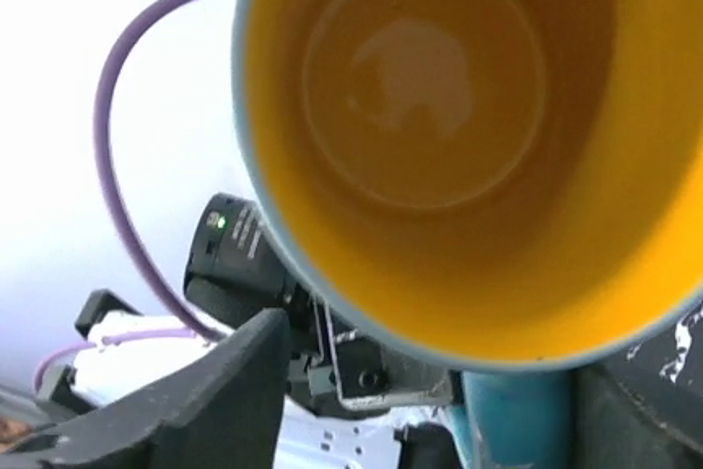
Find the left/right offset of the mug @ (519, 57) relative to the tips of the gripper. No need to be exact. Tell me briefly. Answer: Something like 26 mm right.
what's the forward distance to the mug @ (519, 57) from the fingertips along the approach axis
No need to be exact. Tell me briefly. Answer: Approx. 50 mm.
